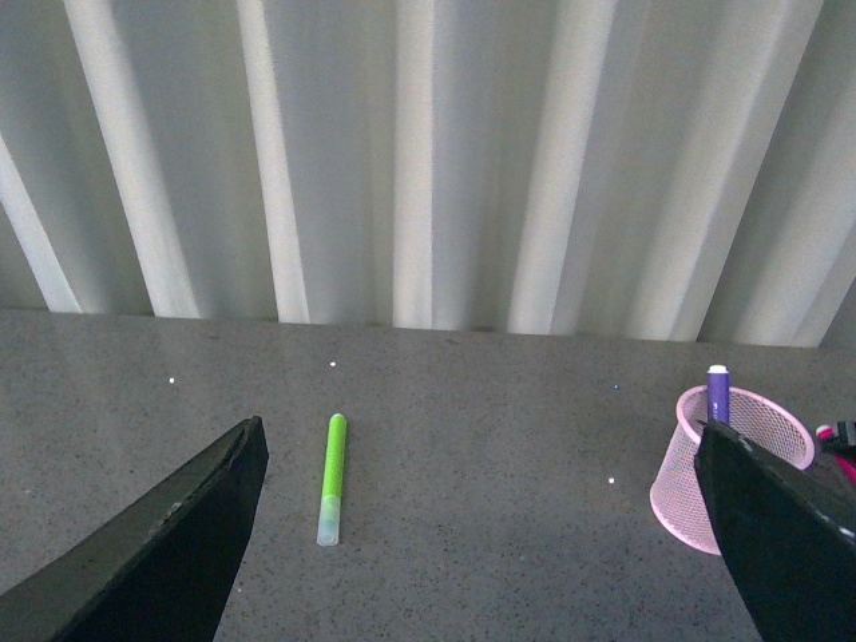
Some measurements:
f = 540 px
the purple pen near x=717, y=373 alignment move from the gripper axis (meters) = right by 0.212; down by 0.161
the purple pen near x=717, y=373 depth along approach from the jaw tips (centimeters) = 25.4
